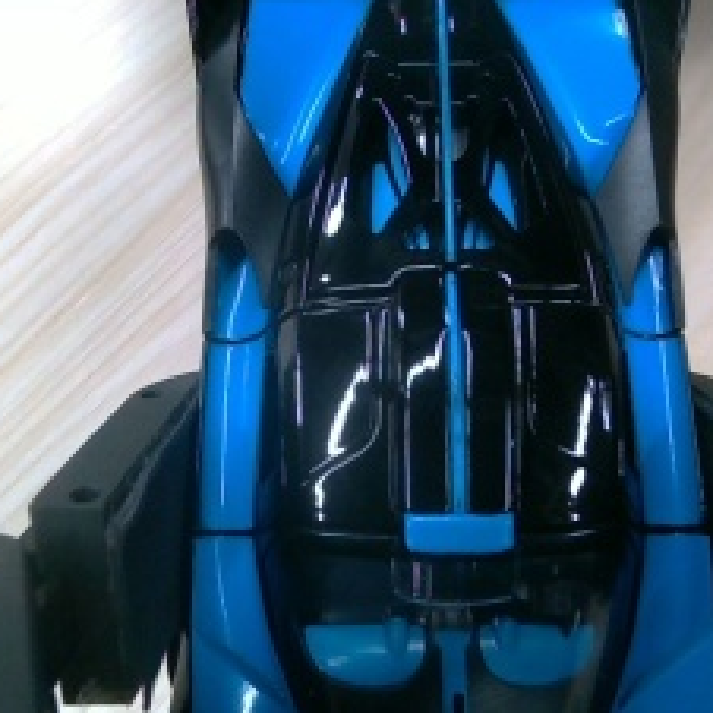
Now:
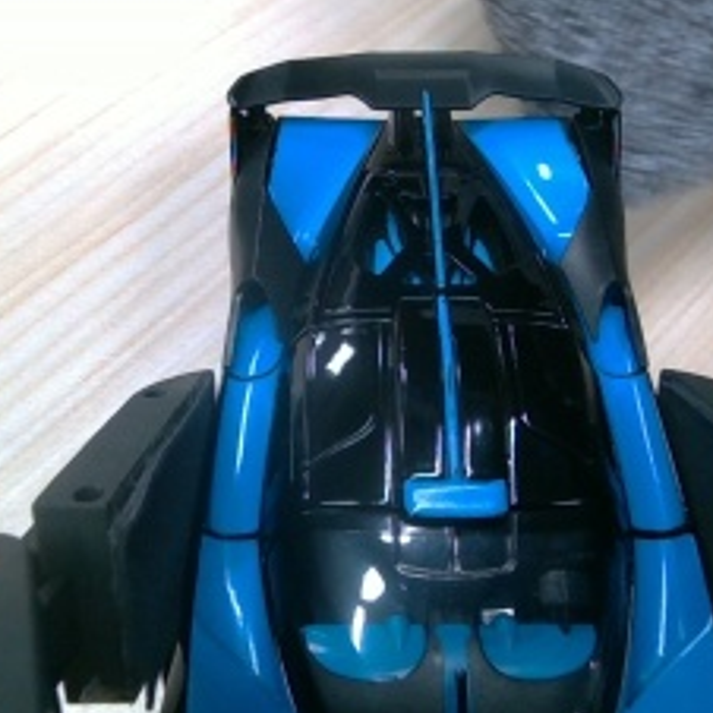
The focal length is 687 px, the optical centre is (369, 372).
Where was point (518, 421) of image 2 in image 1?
moved
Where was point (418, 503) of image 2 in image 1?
moved
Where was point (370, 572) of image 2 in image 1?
hidden
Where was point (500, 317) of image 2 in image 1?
moved
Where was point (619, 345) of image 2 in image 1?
moved
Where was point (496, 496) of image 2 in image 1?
moved
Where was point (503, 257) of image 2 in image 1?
moved
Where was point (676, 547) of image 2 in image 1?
moved
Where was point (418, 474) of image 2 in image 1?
moved
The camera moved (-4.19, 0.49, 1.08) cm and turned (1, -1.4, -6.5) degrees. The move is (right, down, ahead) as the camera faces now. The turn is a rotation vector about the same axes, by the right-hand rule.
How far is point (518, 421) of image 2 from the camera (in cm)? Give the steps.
In image 1: it moved, so can't triangulate
Depth: about 8.5 cm
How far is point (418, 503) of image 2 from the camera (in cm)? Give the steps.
In image 1: it moved, so can't triangulate
Depth: about 8.1 cm
